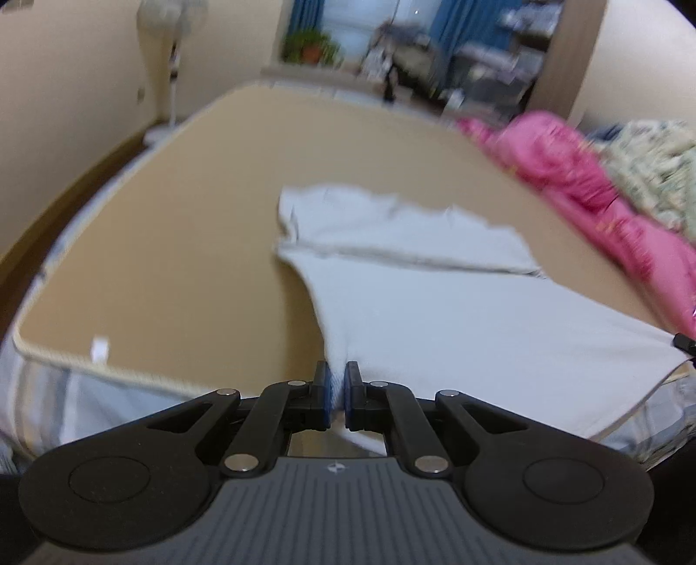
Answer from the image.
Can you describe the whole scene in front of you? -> I'm looking across a large, flat tan surface that looks like a bed, with a white cloth partly spread on it and pulled toward my gripper. Bright pink and pale patterned bedding is heaped along the right side, and a white standing fan is by the wall on the left. At the back there are blue curtains by a window, a potted plant and some piled-up belongings.
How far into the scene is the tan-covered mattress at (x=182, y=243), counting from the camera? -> 17.0 in
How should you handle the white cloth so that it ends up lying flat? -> Keep a gentle but firm grip on its edge and draw it out slowly, keeping it low so the folds open without bunching.
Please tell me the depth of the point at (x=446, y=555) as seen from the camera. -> 1.4 in
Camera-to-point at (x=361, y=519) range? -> 1.8 in
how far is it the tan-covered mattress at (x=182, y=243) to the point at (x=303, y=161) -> 15.8 in
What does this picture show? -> It shows a black two-fingered gripper at a white cloth that is partly spread over a wide tan surface in a room with a fan and blue curtains.
